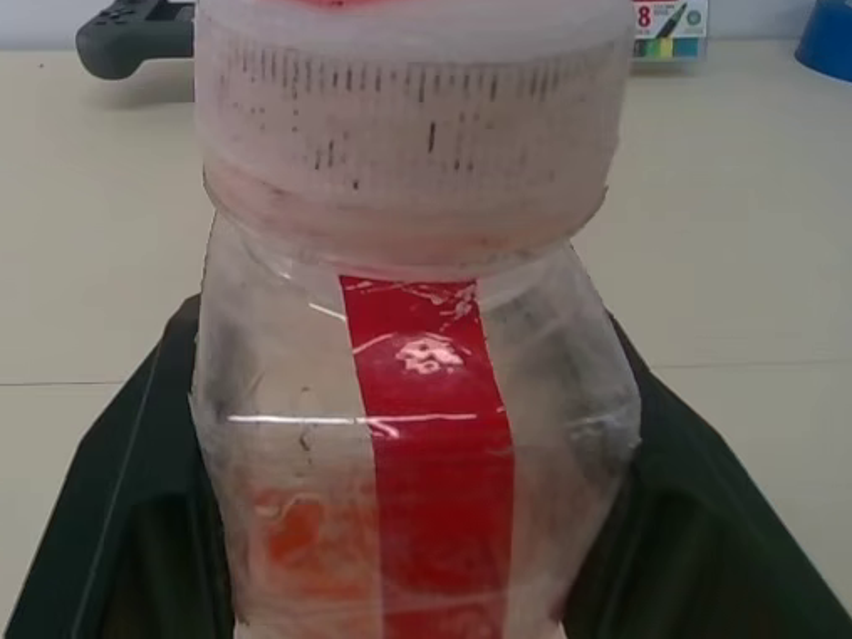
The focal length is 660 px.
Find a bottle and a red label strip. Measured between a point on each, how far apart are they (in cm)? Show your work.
Bottle: pixel (346, 453), depth: about 5.7 cm
Red label strip: pixel (425, 371), depth: about 5.9 cm
Gap across the image: about 1.0 cm
Depth gap = 5.9 - 5.7 = 0.2 cm
Total distance = sqrt(gap across the image^2 + depth gap^2) = sqrt(1.0^2 + 0.2^2) = 1.0 cm
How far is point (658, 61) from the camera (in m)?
0.500
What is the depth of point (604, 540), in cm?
6.3
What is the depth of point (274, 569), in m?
0.063
